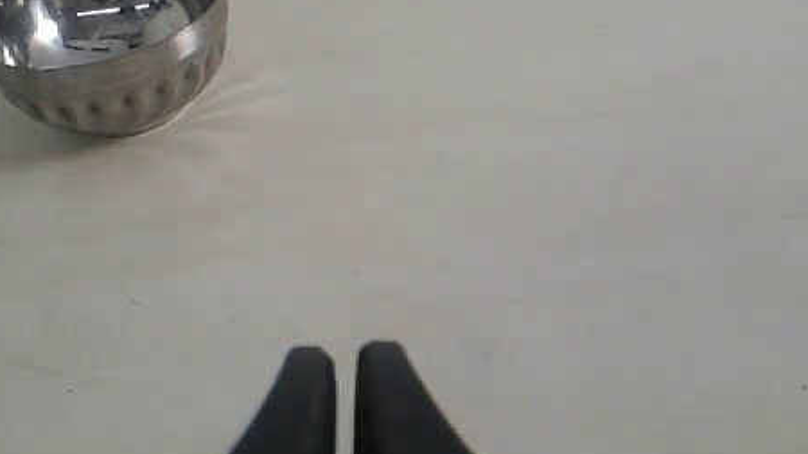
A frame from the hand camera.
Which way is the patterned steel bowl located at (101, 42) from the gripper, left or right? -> left
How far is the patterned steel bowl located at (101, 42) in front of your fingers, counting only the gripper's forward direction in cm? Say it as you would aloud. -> forty centimetres
